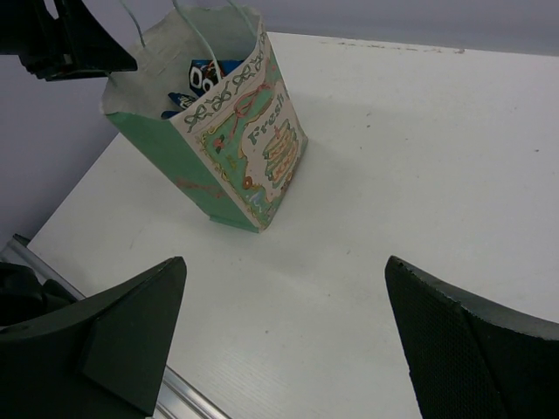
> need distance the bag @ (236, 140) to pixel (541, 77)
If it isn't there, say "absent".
48.6 cm
